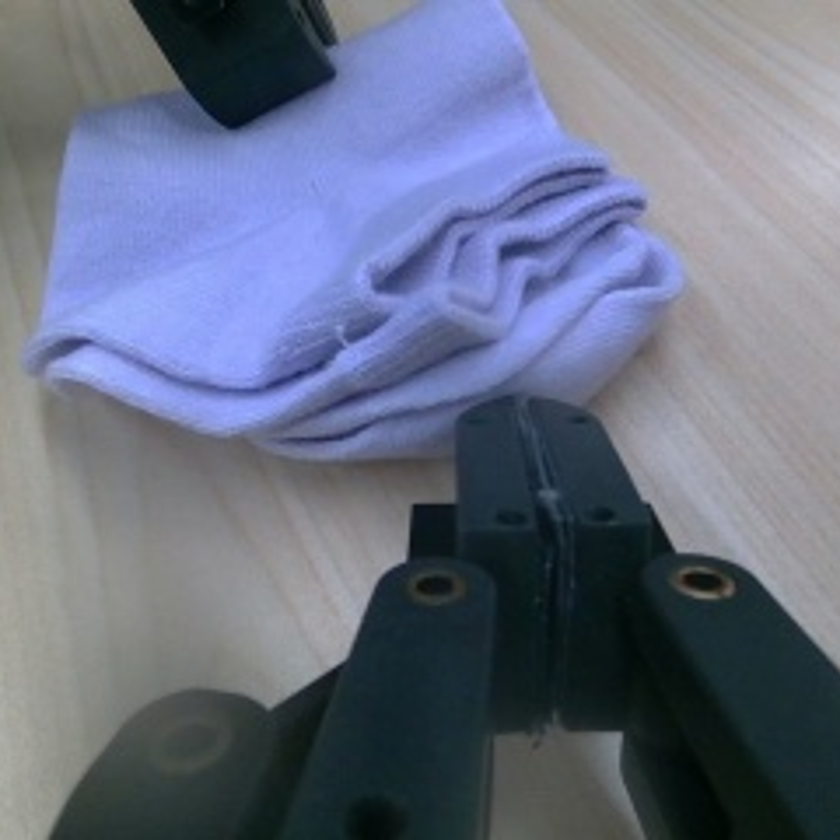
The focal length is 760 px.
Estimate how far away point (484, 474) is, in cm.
7.7
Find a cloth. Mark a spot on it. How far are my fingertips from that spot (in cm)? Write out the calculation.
Where the fingertips would meet: at (514, 463), depth ≈ 11.2 cm
Cloth: at (365, 264), depth ≈ 10.7 cm
Ahead = object depth − fingertip depth = 10.7 − 11.2 = -0.5 cm
Right of the fingertips ≈ -2.1 cm
Down from the fingertips ≈ -2.8 cm
Total distance = √(ahead² + right² + down²) = √((-0.5)² + (-2.1)² + (-2.8)²) = 3.5 cm
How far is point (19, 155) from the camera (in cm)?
16.2
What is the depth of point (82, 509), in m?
0.117
